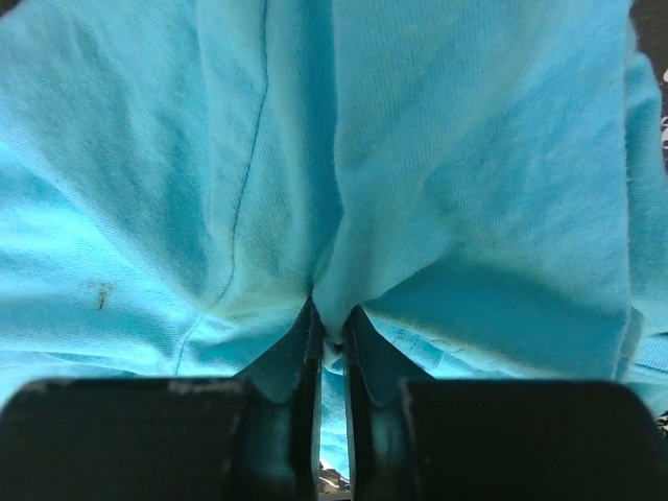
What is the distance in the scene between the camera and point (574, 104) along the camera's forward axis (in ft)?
0.315

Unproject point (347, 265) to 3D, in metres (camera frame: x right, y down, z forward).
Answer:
(0.002, 0.003, 0.116)

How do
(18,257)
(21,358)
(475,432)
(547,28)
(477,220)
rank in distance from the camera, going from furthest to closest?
(21,358)
(18,257)
(477,220)
(547,28)
(475,432)

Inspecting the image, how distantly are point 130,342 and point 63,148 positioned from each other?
80mm

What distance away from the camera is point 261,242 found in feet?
0.375

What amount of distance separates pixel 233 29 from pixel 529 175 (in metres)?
0.080

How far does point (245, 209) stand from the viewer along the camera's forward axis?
0.110m

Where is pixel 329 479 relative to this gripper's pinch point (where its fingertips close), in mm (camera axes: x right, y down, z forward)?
(-4, 117, 97)

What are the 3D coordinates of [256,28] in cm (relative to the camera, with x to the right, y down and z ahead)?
(-1.8, -4.9, 8.7)

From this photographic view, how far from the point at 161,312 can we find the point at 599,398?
5.70 inches

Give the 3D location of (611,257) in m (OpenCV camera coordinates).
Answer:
(0.081, 0.001, 0.120)

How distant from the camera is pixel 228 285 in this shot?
12.4 centimetres

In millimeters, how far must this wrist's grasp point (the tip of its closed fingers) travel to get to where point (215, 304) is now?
42

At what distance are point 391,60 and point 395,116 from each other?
0.012 m

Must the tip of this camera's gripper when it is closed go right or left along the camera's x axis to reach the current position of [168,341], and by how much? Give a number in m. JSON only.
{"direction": "left", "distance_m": 0.063}

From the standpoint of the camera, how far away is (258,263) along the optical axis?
0.386 ft

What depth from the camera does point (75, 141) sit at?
10.0cm

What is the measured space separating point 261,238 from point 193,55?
1.87 inches

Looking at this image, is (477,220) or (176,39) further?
(477,220)

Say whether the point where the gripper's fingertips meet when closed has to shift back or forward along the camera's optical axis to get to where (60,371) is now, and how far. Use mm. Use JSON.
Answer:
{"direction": "forward", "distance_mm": 30}

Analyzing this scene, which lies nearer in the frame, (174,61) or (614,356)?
(174,61)

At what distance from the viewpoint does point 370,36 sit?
8.7 cm

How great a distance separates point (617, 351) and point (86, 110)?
17.1cm

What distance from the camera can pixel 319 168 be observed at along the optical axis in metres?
0.105

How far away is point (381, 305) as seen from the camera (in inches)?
5.07

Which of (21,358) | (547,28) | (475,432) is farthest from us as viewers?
(21,358)
